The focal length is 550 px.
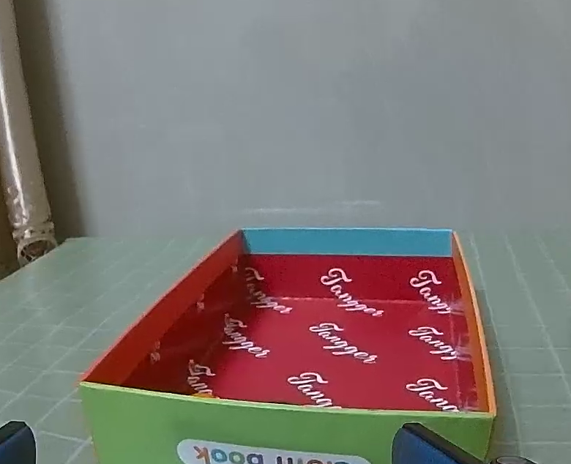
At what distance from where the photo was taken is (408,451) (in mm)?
126

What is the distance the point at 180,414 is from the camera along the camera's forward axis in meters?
0.194

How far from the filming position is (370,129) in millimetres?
612

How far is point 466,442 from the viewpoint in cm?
17.2

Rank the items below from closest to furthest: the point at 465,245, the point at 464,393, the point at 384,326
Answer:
the point at 464,393
the point at 384,326
the point at 465,245

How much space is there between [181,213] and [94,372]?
49.2cm

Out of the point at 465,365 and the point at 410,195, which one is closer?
the point at 465,365

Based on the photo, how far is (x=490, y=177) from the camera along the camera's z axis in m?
0.588

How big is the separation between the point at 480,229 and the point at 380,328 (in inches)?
11.72

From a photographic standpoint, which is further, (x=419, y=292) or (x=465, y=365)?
(x=419, y=292)

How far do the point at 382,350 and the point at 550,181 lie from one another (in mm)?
363

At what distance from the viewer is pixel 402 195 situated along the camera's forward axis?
2.035ft

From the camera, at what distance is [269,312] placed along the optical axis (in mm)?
399

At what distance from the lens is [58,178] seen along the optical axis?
735mm

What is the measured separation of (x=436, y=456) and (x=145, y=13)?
25.86 inches

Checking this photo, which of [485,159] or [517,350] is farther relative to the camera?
[485,159]

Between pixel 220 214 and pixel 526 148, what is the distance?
0.378m

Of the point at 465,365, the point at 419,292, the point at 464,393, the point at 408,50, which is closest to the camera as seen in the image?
the point at 464,393

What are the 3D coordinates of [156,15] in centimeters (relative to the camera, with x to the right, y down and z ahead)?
(-15.3, -27.6, 63.9)

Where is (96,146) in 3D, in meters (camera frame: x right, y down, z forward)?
(-0.252, -0.120, 0.707)

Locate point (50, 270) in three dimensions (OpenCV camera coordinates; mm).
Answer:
(-254, 38, 556)

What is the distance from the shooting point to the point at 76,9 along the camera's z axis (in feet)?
2.175
